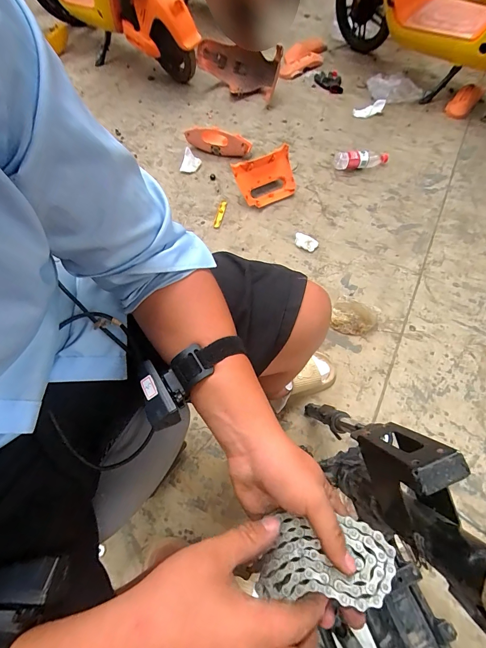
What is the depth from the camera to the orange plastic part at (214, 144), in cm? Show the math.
Edges: (184, 133), (251, 149)
Actual span across the view ≈ 30.3 cm
Apparent span = sqrt((251 - 184)^2 + (149 - 133)^2) = 69 px
Focal length ≈ 310 px
Distance = focal length * actual span / apparent span = 310 * 30.3 / 69 = 136.1 cm
